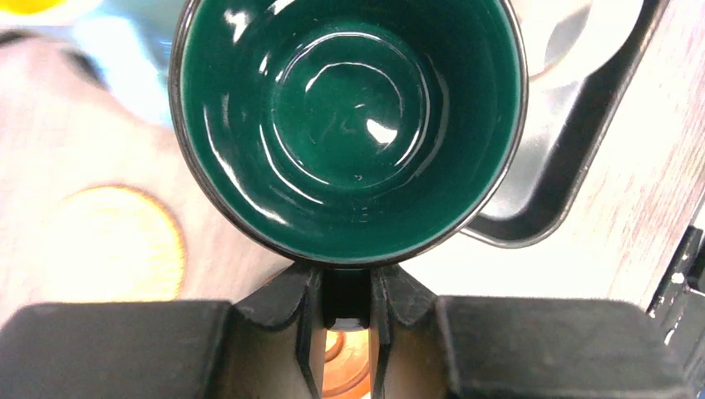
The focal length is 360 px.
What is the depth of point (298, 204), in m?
0.12
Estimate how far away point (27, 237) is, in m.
0.26
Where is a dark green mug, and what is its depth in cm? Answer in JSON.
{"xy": [348, 101], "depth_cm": 13.0}
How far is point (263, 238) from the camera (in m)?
0.10
